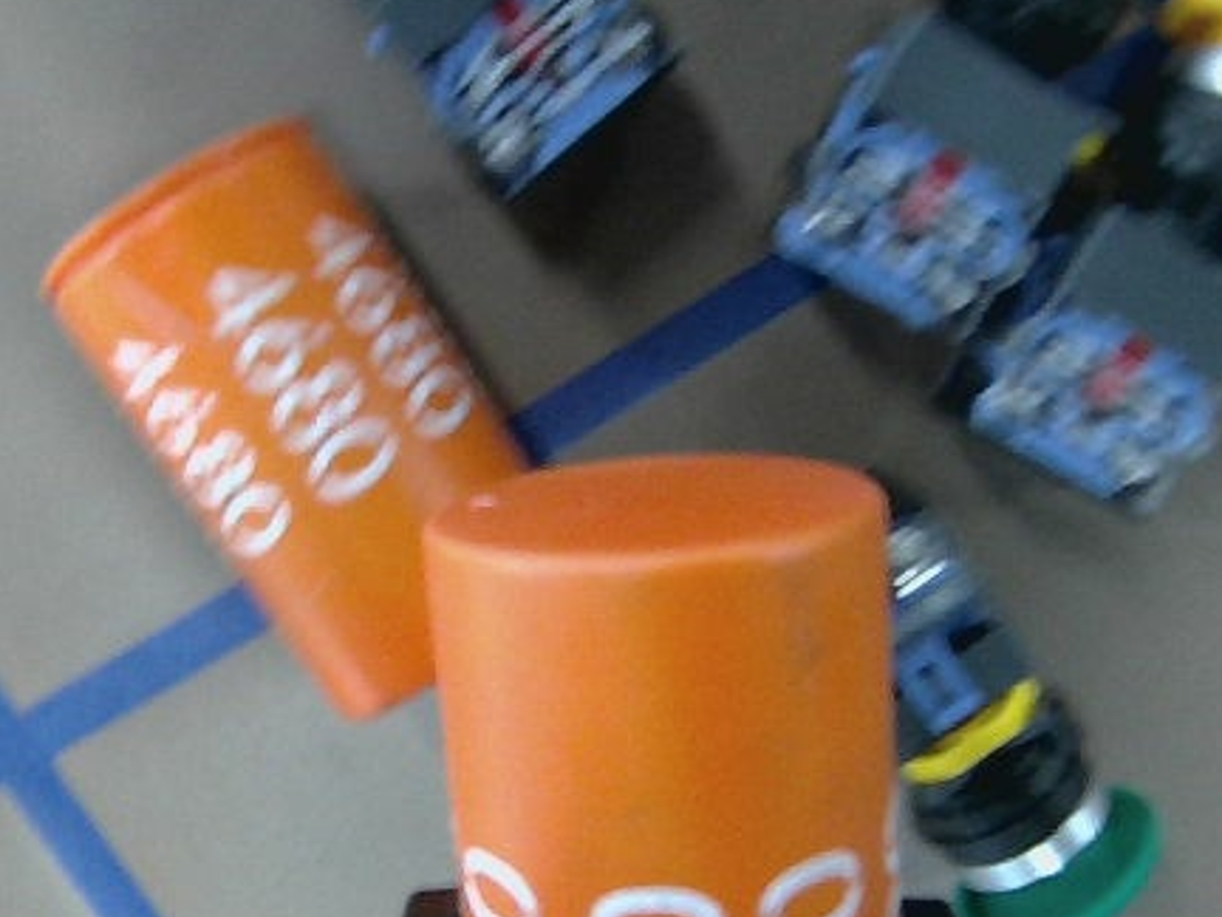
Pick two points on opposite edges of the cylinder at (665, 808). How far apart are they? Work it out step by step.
True span: about 4.2 cm
Edges: (454, 815), (895, 801)
Apparent span = sqrt((895 - 454)^2 + (815 - 801)^2) = 441 px
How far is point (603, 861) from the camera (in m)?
0.12
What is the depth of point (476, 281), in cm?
22.0
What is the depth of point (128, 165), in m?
0.21
